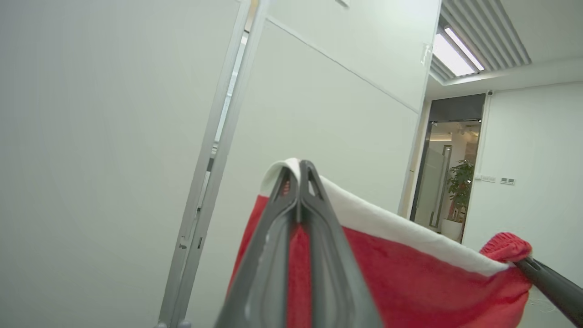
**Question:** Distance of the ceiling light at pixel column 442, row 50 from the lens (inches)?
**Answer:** From where the picture was taken, the ceiling light at pixel column 442, row 50 is about 94.8in away.

